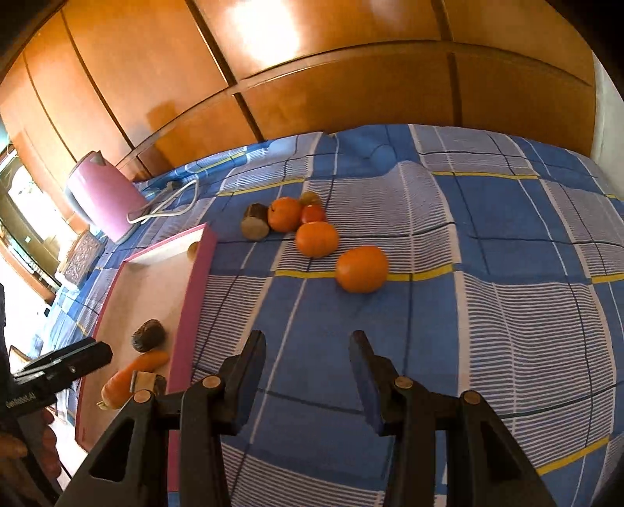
1. Locate the pink-rimmed white tray with one point. Answer in JSON.
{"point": [195, 296]}
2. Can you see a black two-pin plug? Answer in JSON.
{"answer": false}
3. Point to the red tomato. Answer in JSON.
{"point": [313, 213]}
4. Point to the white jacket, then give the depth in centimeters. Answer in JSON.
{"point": null, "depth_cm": null}
